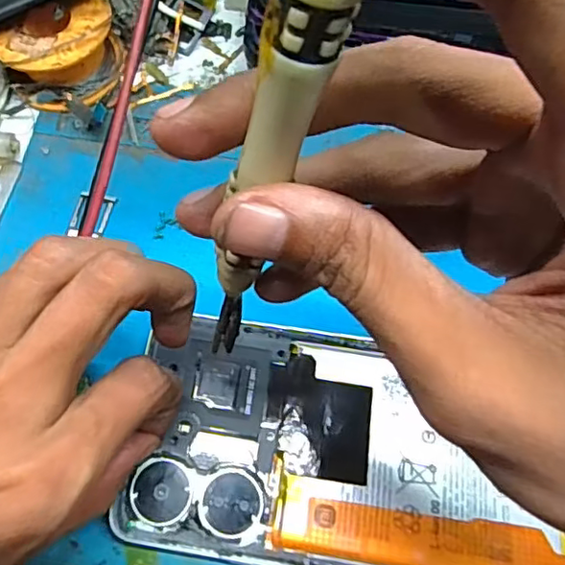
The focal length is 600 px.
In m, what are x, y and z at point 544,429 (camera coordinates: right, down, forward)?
(0.043, 0.024, 0.103)

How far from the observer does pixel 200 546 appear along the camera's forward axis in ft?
0.633

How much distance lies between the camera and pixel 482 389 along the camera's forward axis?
104 millimetres

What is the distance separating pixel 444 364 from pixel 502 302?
0.050ft

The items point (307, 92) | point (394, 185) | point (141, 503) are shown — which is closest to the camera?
point (307, 92)

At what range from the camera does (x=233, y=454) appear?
0.204 meters

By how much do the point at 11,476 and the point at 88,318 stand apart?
0.128 feet

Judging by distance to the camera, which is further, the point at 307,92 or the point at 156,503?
the point at 156,503

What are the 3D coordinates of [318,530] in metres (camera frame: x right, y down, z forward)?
(0.011, 0.078, 0.196)

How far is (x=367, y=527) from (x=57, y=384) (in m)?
0.110

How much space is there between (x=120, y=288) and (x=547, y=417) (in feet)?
0.323

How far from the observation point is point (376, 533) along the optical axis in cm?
19.7

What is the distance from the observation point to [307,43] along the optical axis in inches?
3.43

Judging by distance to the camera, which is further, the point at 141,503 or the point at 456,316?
the point at 141,503

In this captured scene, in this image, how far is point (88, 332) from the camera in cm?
14.8

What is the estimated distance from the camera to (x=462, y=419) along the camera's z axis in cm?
10.6

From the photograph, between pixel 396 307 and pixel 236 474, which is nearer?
pixel 396 307

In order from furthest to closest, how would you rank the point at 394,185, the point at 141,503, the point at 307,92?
1. the point at 141,503
2. the point at 394,185
3. the point at 307,92

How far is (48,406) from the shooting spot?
145 millimetres

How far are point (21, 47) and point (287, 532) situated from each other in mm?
213

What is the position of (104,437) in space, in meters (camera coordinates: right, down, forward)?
(-0.045, 0.039, 0.152)

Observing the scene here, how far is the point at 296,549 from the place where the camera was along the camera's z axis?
0.636ft

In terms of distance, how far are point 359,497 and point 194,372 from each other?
0.224 feet
